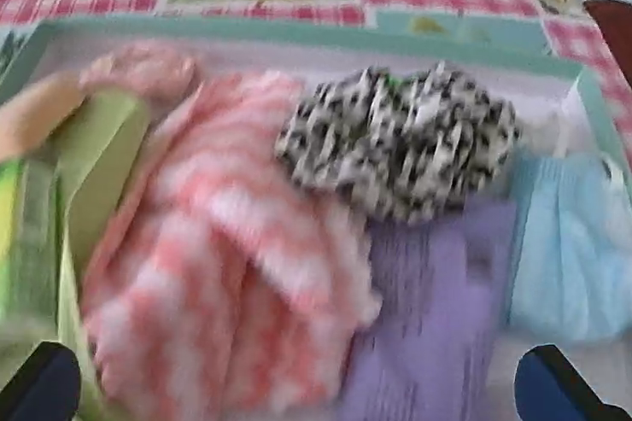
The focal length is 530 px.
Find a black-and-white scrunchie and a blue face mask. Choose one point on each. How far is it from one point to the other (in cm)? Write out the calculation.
Black-and-white scrunchie: pixel (395, 138), depth ~ 17.6 cm
Blue face mask: pixel (583, 249), depth ~ 18.2 cm
Offset across the image ~ 8.8 cm
Depth offset = 18.2 - 17.6 = 0.6 cm
Total distance = sqrt(offset across the image**2 + depth offset**2) = sqrt(8.8**2 + 0.6**2) = 8.8 cm
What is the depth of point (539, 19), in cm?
30.4
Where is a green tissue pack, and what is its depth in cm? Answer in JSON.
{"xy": [11, 249], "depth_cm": 15.7}
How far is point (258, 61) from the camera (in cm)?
25.4
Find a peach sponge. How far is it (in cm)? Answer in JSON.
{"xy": [37, 113], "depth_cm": 18.4}
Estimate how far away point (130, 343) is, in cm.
13.8
